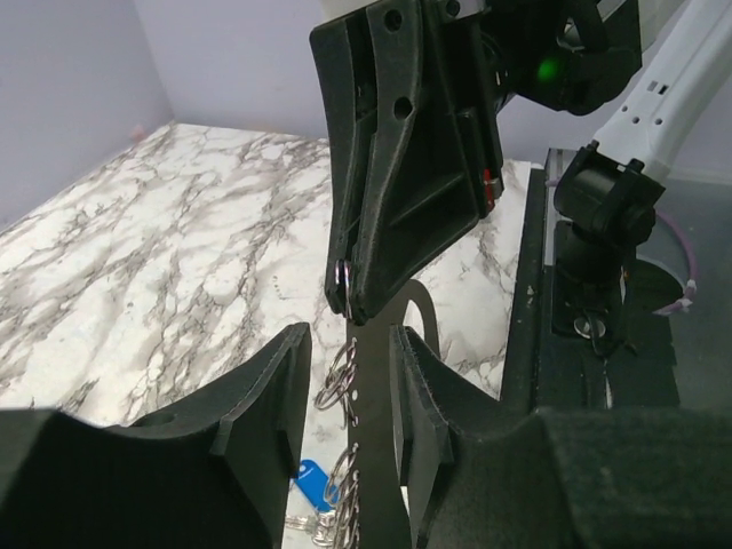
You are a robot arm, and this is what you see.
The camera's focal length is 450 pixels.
Which is the more faraway one, the spot at pixel 230,214 or the spot at pixel 591,311?
=> The spot at pixel 230,214
Tell me the distance from the viewpoint to the spot at pixel 422,432. Use centimetres. A rough figure will do. Don't use digits.
=> Eight centimetres
Am I right that the spot at pixel 180,352 is closer to the camera than the spot at pixel 463,33, or not? Write 1 for yes and 0 for no.
=> 0
Measure the straight-line distance from the spot at pixel 591,311 to the spot at pixel 511,380. Use centimetres. A rough figure will do. Don't use digits.
=> Twelve centimetres
